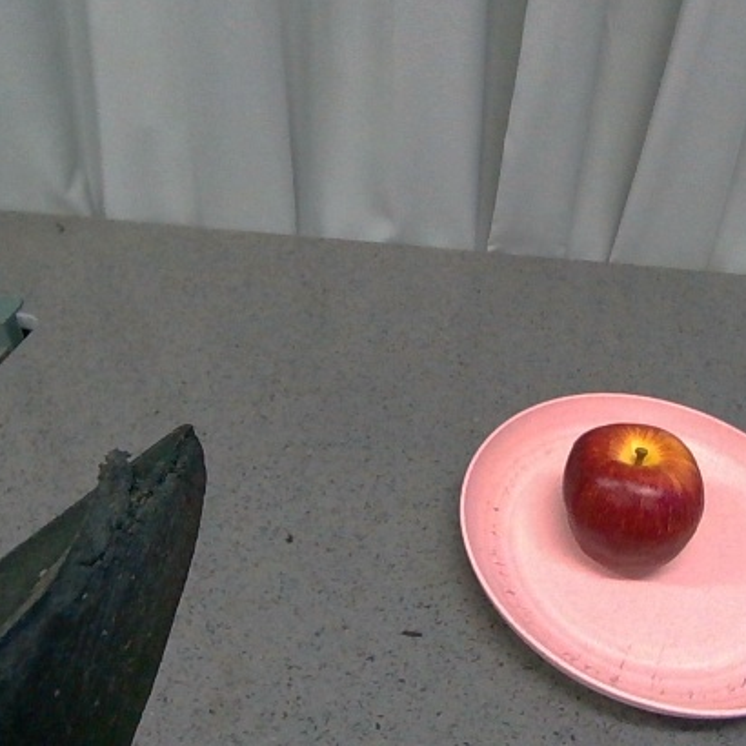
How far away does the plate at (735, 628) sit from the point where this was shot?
Maybe 15.5 in.
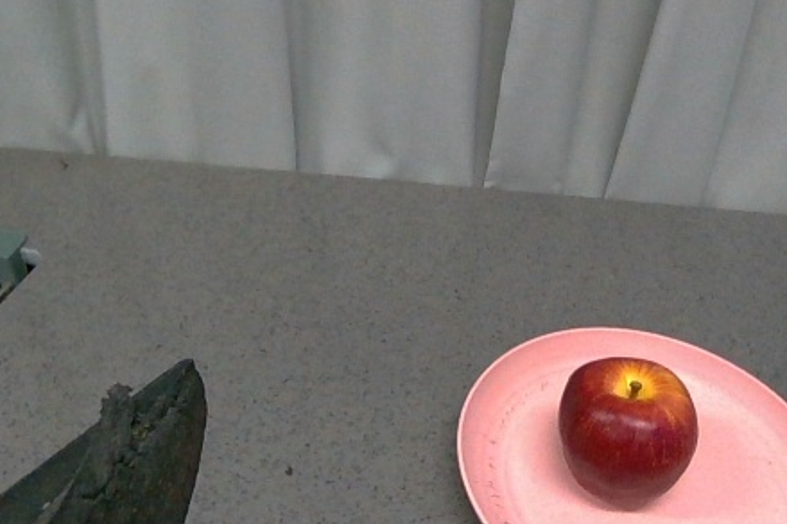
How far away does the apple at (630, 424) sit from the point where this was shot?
Maybe 15.1 in.
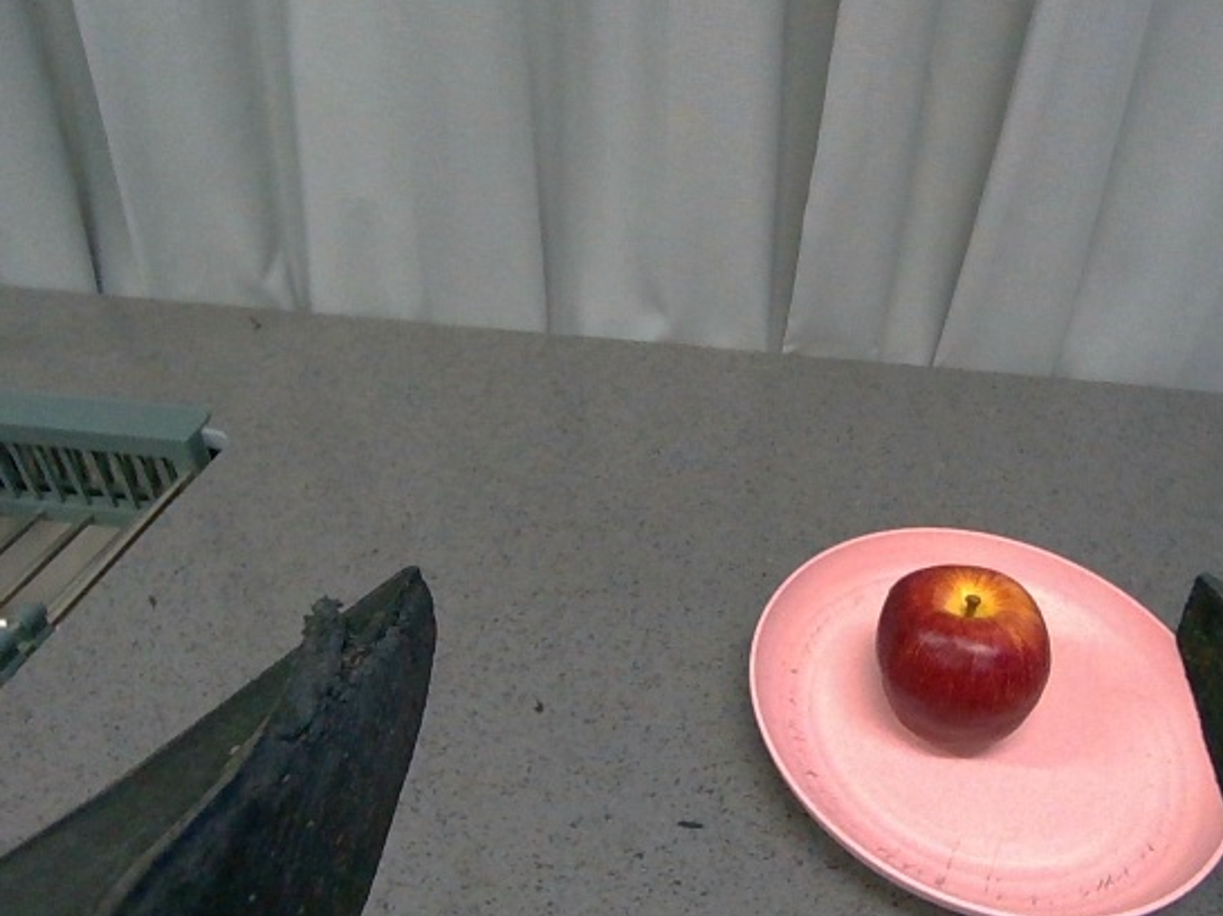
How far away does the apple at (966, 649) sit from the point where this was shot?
Maybe 15.1 in.
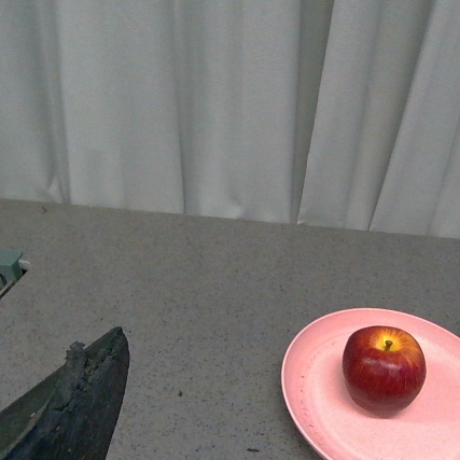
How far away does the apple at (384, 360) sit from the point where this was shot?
Maybe 15.2 in.
